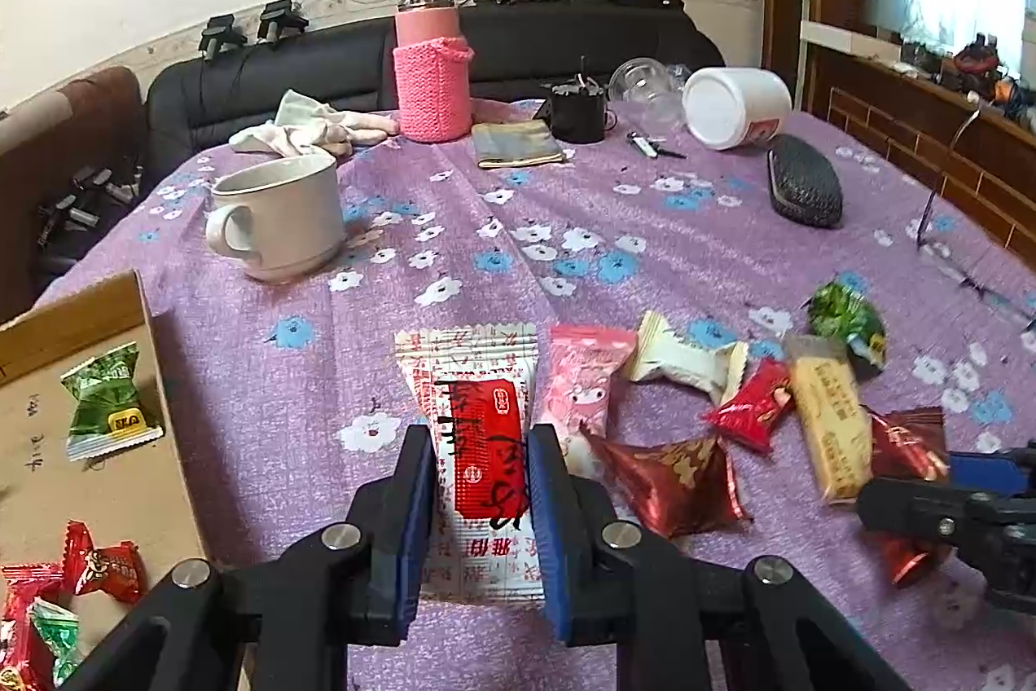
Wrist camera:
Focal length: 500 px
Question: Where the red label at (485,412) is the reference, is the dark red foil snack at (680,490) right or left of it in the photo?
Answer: right

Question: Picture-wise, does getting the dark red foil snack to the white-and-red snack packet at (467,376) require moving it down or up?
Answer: up

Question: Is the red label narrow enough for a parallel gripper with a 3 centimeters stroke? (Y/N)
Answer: Y

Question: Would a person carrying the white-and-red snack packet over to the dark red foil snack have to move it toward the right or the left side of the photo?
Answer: right

